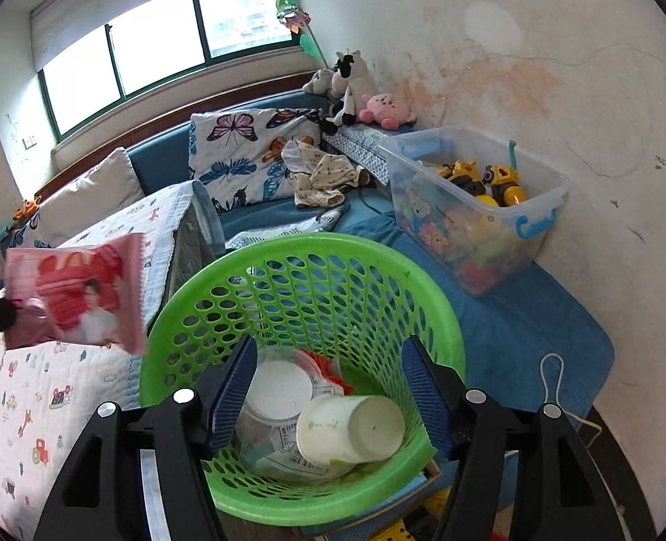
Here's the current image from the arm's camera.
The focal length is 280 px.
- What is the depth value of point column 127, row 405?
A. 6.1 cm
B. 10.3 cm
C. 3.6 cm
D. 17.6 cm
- D
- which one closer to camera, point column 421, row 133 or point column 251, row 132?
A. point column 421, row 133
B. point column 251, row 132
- A
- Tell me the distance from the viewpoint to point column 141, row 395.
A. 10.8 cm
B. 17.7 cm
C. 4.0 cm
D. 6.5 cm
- B
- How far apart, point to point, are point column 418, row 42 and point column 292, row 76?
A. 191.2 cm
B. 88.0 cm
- B
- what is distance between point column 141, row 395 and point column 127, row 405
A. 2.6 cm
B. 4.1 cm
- A
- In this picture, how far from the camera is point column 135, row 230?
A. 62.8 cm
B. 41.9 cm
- B
